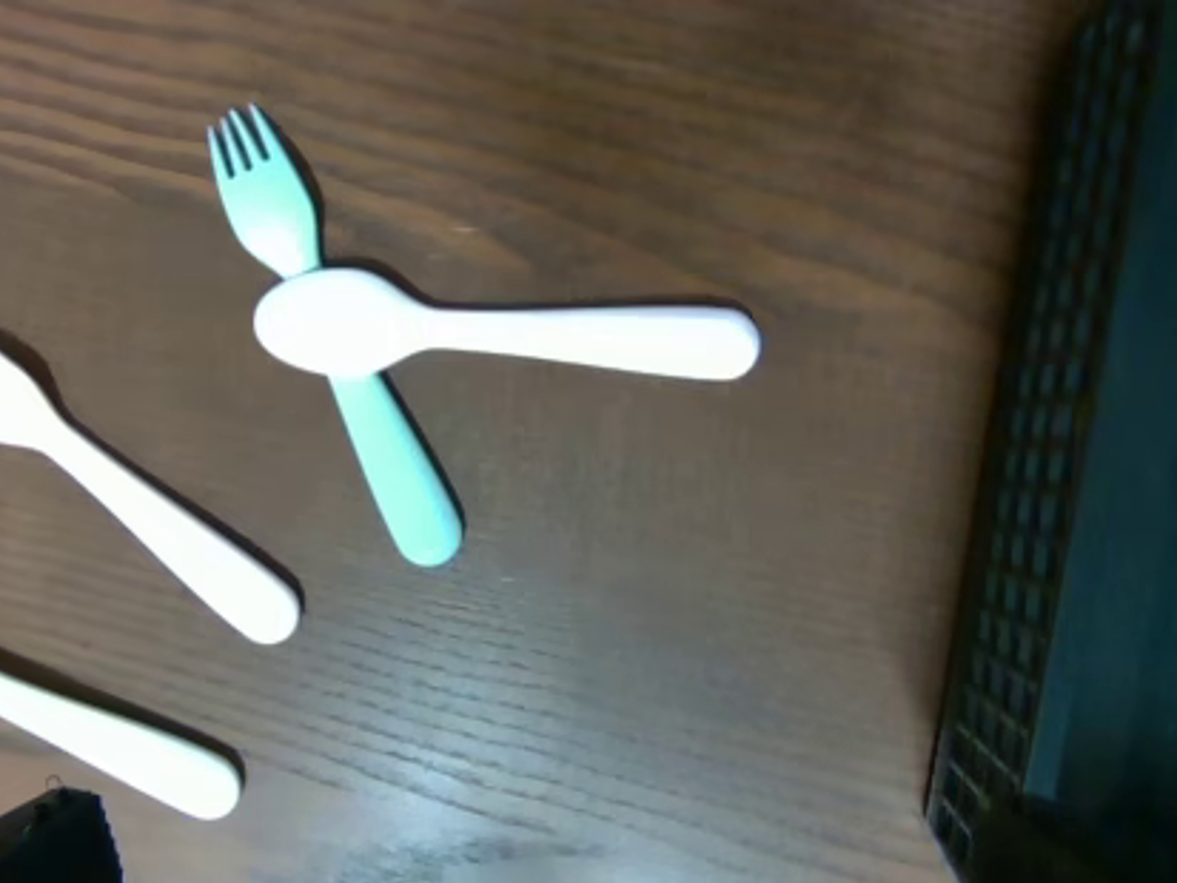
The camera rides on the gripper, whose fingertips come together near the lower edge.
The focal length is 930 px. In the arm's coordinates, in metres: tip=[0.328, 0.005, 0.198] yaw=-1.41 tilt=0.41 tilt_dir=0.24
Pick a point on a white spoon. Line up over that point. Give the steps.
White spoon: at (343, 326)
Going straight down, the gripper lands at: (553, 587)
Gap right in the image ≈ -0.068 m
Gap up in the image ≈ 0.083 m
Image right, in the arm's axes = (cos(yaw), sin(yaw)) = (cos(-1.41), sin(-1.41)) = (0.160, -0.987)
Image up, in the arm's axes = (-sin(yaw), cos(yaw)) = (0.987, 0.160)
Move = gap right × image right + gap up × image up = -0.068 × (0.160, -0.987) + 0.083 × (0.987, 0.160) = (0.071, 0.080) m
Target = tip + move = (0.328, 0.005) + (0.071, 0.080) = (0.399, 0.085) m
Distance to move = √(0.071² + 0.080²) = 0.107 m
Lined up already (within 0.02 m)? 0.107 ≥ 0.02, so no
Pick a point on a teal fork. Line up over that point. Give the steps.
Teal fork: at (269, 200)
Going straight down, the gripper lands at: (553, 587)
Gap right in the image ≈ -0.091 m
Gap up in the image ≈ 0.122 m
Image right, in the arm's axes = (cos(yaw), sin(yaw)) = (cos(-1.41), sin(-1.41)) = (0.160, -0.987)
Image up, in the arm's axes = (-sin(yaw), cos(yaw)) = (0.987, 0.160)
Move = gap right × image right + gap up × image up = -0.091 × (0.160, -0.987) + 0.122 × (0.987, 0.160) = (0.106, 0.109) m
Target = tip + move = (0.328, 0.005) + (0.106, 0.109) = (0.434, 0.114) m
Distance to move = √(0.106² + 0.109²) = 0.152 m
Lined up already (within 0.02 m)? 0.152 ≥ 0.02, so no
